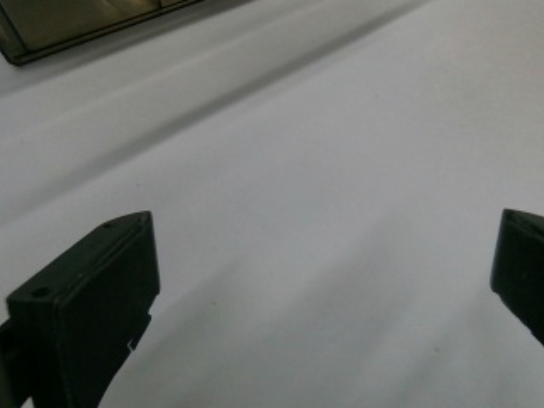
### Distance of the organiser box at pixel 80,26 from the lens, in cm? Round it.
19 centimetres

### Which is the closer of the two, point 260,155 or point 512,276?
point 512,276

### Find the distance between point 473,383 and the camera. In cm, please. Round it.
11 centimetres

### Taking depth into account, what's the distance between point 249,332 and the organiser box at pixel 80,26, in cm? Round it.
17 centimetres

